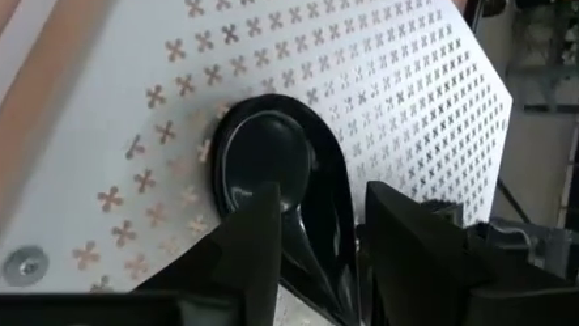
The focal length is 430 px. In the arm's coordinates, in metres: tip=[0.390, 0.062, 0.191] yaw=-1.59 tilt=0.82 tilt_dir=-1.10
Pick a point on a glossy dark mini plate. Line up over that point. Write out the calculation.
Glossy dark mini plate: pixel (275, 143)
Spot straight below the gripper: (227, 186)
Gap right in the image ≈ 0.018 m
Gap up in the image ≈ 0.014 m
Image right, in the arm's axes = (cos(yaw), sin(yaw)) = (cos(-1.59), sin(-1.59)) = (-0.019, -1.000)
Image up, in the arm's axes = (-sin(yaw), cos(yaw)) = (1.000, -0.019)
Move = gap right × image right + gap up × image up = 0.018 × (-0.019, -1.000) + 0.014 × (1.000, -0.019) = (0.014, -0.018) m
New position = tip + move = (0.390, 0.062) + (0.014, -0.018) = (0.404, 0.044) m
Length of the move = √(0.014² + (-0.018)²) = 0.023 m
Lined up before moving (within 0.02 m)? 0.023 ≥ 0.02, so no
